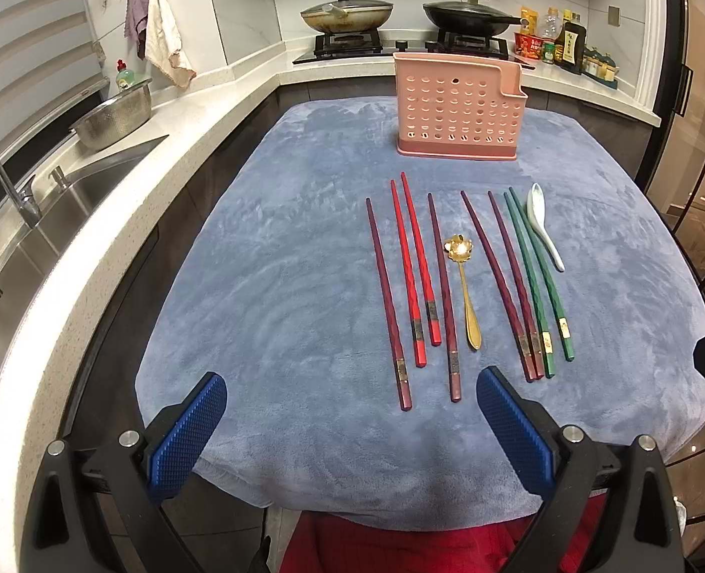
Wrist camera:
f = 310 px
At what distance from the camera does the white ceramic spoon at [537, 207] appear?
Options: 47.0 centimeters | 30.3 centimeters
30.3 centimeters
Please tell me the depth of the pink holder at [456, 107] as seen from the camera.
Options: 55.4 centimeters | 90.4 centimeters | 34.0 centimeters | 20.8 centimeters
34.0 centimeters
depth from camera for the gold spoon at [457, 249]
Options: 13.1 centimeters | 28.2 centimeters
28.2 centimeters
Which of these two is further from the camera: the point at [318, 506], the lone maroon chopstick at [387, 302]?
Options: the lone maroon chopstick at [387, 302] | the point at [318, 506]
the lone maroon chopstick at [387, 302]
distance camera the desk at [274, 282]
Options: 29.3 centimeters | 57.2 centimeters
29.3 centimeters
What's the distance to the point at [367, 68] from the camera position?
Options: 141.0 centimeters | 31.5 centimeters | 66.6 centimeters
66.6 centimeters
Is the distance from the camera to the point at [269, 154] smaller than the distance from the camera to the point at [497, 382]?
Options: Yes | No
No
